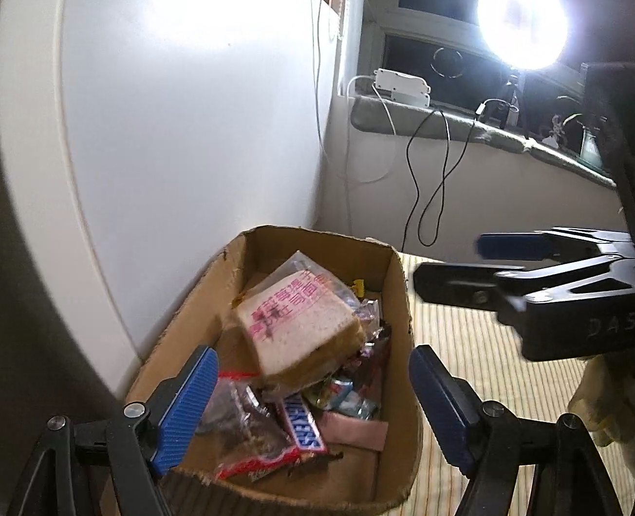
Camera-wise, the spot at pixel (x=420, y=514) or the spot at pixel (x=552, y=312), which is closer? the spot at pixel (x=552, y=312)
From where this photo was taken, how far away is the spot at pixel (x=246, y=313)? 24.0 cm
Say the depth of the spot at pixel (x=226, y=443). 15.1 cm
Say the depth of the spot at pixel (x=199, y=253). 25.7 cm
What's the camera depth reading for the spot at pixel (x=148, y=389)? 15.6 cm
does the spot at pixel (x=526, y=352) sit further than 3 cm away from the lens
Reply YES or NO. YES
